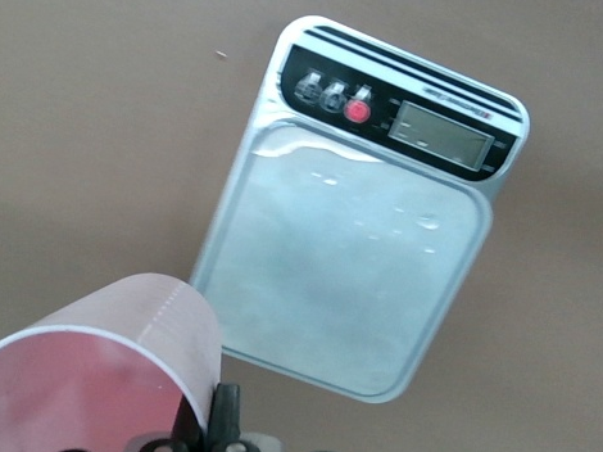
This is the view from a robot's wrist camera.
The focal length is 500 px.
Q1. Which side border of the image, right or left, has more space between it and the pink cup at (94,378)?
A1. Right.

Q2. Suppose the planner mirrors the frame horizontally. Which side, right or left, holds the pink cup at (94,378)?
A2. Right.

